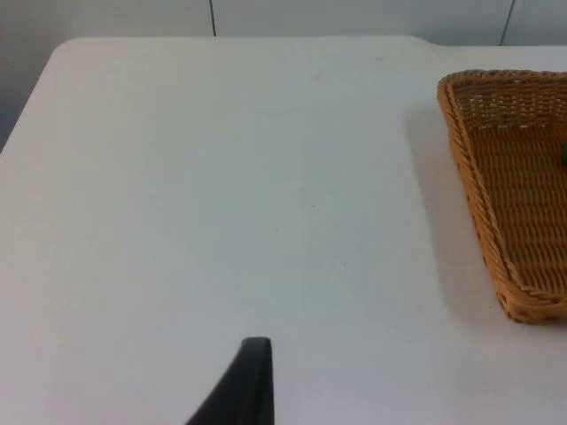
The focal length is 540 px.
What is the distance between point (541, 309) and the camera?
0.42 metres

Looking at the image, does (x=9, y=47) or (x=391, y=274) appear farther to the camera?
(x=9, y=47)

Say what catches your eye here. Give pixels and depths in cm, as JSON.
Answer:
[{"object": "basket", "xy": [470, 168], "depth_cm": 50.2}]

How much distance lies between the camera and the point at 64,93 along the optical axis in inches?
27.00

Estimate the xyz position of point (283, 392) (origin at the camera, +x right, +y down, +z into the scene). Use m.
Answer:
(-0.002, 0.132, 0.422)

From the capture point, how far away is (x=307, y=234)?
0.53 meters

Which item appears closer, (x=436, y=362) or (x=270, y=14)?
(x=436, y=362)

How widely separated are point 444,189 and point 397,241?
0.301 ft

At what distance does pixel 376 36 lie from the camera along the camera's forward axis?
0.78m

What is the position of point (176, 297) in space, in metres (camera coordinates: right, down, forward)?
(-0.097, 0.067, 0.480)

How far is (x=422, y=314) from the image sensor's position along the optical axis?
468mm

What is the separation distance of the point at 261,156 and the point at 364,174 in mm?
116

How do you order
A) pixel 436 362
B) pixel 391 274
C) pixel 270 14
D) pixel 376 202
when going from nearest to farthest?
pixel 436 362, pixel 391 274, pixel 376 202, pixel 270 14

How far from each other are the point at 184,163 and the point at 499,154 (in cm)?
34.1

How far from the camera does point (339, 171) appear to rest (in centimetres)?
59.0

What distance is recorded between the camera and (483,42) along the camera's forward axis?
791 mm

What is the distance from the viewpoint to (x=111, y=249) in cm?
51.6

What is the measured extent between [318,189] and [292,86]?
19.0cm
